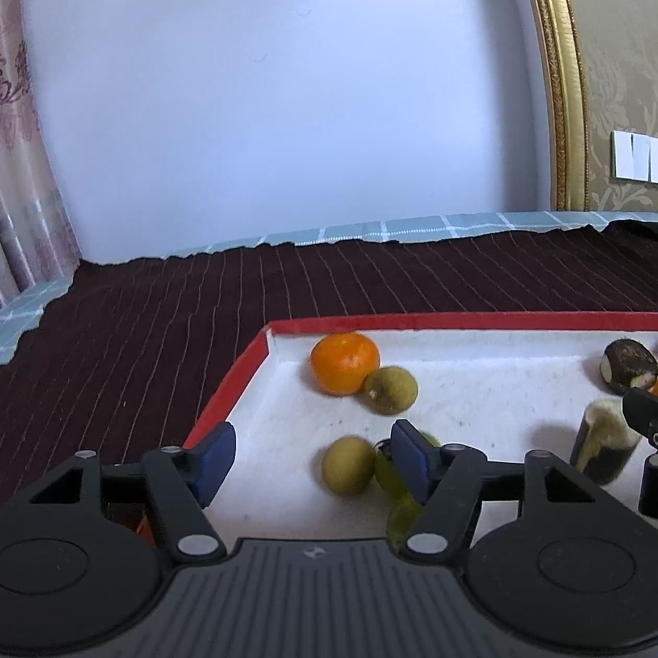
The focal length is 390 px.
Which half of the photo, left or right, would you crop off to keep the part of the red-rimmed white tray near [507, 385]?
=> Left
If each half of the frame held a separate inventory, which half's inventory, right or left, would be missing the red-rimmed white tray near [507, 385]?
=> Left
